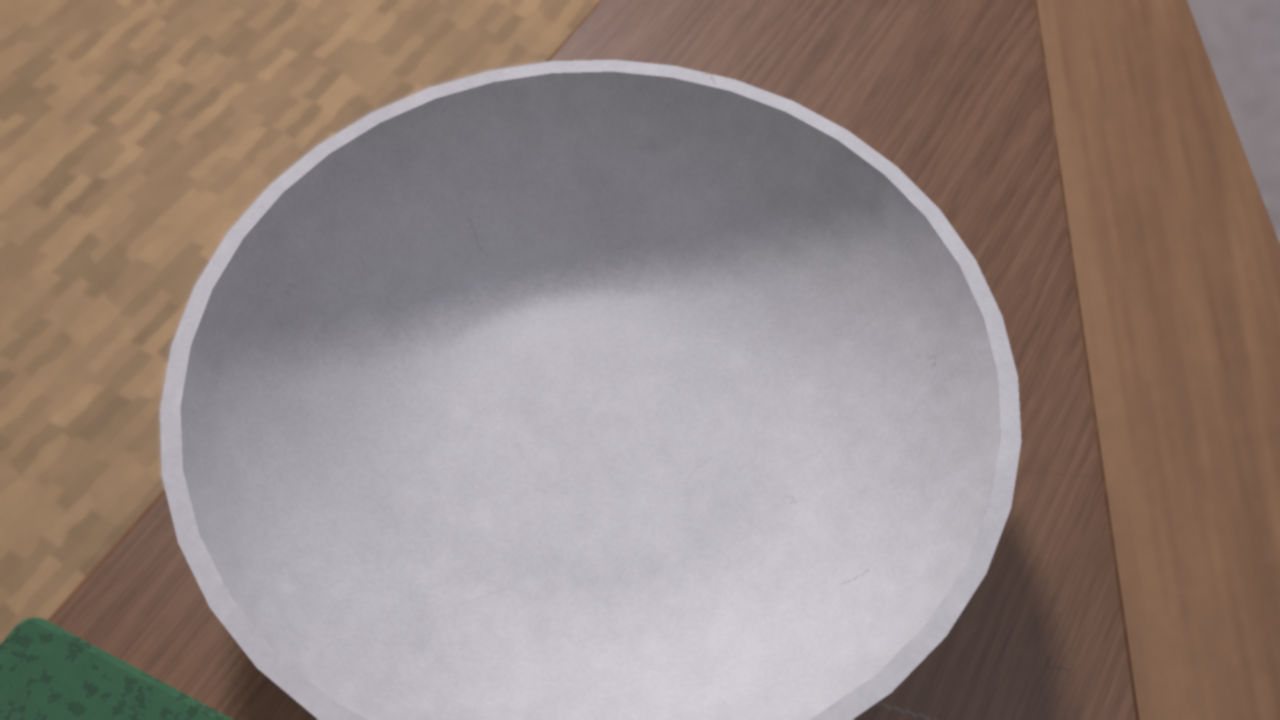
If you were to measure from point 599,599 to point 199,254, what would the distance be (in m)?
1.086

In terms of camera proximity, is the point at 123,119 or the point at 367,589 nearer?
the point at 367,589

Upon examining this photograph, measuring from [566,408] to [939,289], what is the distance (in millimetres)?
68

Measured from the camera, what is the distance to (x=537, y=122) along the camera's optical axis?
0.746ft

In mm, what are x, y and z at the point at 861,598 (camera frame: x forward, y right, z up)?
(188, 34, -36)

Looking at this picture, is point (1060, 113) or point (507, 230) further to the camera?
point (1060, 113)

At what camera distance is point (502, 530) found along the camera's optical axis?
0.670 feet

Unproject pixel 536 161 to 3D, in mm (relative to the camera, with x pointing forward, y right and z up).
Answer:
(230, -19, 37)

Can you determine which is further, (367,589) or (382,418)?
(382,418)

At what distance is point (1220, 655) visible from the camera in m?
0.198

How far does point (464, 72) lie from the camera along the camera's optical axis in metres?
1.327

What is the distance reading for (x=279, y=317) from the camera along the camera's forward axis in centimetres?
20.8

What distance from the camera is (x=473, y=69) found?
1.330m

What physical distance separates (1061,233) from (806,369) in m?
0.066

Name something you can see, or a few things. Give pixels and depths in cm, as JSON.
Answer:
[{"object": "bowl", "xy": [590, 409], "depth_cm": 21.7}]

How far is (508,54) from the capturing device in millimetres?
1343

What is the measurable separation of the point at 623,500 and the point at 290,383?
0.195 ft

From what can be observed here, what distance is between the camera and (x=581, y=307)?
0.229m
